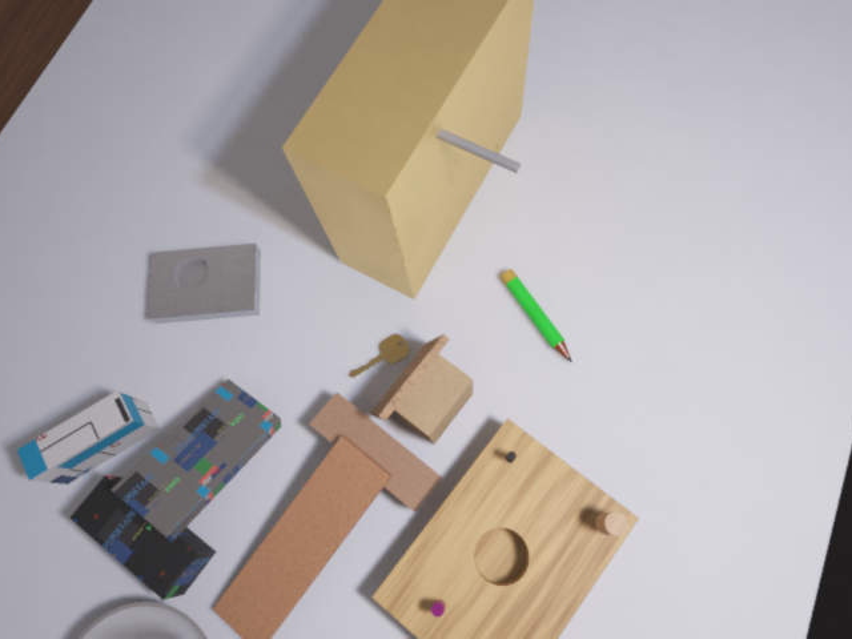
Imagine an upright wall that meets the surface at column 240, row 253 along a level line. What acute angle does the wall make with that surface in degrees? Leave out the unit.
90

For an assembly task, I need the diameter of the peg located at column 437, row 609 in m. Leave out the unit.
0.009

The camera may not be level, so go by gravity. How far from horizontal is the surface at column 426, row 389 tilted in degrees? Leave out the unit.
0

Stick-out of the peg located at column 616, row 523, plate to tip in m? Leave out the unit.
0.037

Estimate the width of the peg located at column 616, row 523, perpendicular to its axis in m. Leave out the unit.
0.016

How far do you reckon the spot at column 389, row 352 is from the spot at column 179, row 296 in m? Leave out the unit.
0.195

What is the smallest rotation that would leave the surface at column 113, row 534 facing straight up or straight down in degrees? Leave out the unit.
0

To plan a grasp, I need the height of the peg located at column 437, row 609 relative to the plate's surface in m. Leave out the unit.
0.022

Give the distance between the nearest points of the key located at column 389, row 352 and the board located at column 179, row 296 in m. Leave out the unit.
0.100

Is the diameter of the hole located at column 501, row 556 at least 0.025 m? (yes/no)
Yes.

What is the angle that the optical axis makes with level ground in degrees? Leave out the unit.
72

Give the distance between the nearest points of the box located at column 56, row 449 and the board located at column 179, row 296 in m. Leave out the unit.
0.071

